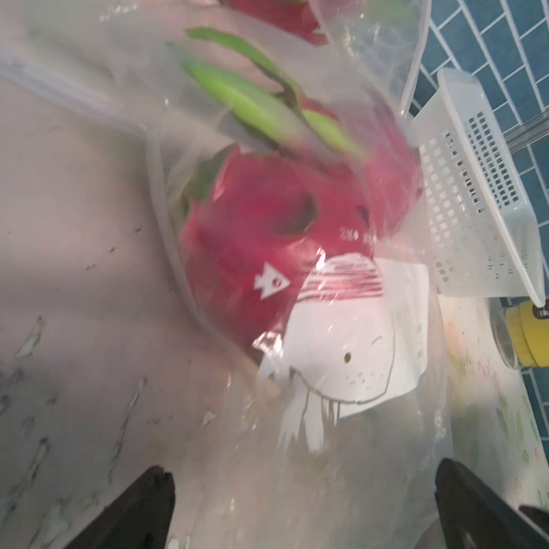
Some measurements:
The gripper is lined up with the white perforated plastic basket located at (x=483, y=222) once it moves 19.3 cm to the right and 0.3 cm up.
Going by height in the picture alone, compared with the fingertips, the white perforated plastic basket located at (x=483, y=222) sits higher.
